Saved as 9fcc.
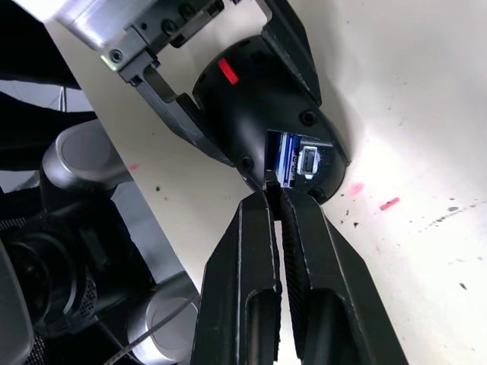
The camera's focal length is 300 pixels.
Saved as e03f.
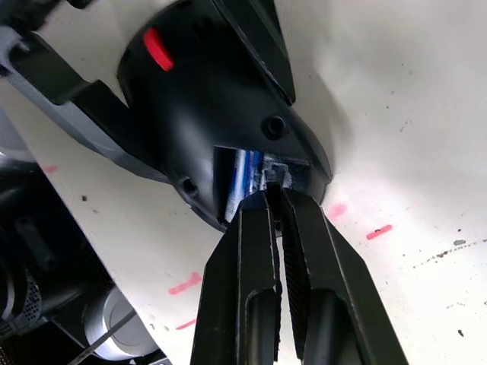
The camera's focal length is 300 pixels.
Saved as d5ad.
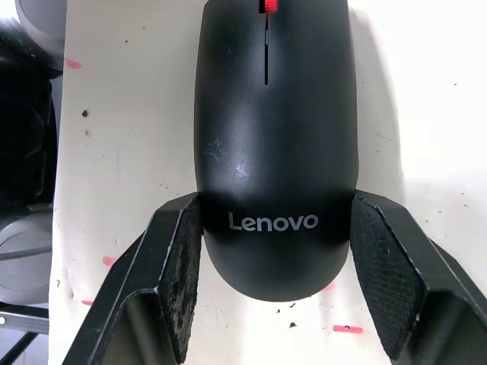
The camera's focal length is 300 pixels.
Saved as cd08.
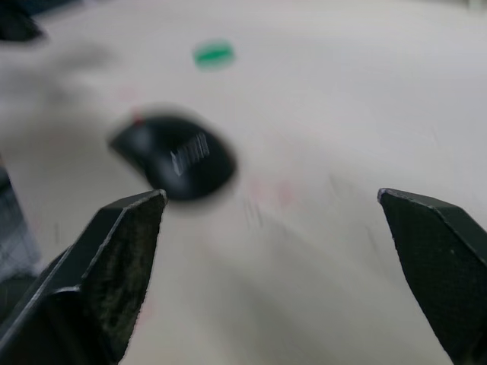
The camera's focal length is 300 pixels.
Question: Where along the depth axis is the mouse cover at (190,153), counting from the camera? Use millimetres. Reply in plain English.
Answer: From the lens, the mouse cover at (190,153) is about 194 mm away.

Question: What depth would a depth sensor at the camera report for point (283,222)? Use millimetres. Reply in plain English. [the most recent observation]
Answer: The z-distance from the camera to point (283,222) is 170 mm.

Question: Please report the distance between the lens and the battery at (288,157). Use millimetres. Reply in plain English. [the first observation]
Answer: The distance between the lens and the battery at (288,157) is 160 mm.

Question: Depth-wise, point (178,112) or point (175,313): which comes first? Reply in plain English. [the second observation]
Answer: Weighing point (178,112) against point (175,313) for camera distance, the nearer is point (178,112).

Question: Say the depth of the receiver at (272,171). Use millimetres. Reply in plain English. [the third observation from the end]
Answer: Measured from the camera, the receiver at (272,171) is 111 mm away.

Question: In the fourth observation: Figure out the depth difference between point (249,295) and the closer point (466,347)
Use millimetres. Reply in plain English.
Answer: Subtracting the depth of point (466,347) from that of point (249,295) gives 81 mm.

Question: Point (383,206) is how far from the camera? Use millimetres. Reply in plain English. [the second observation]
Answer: The range from the camera to point (383,206) is 124 mm.

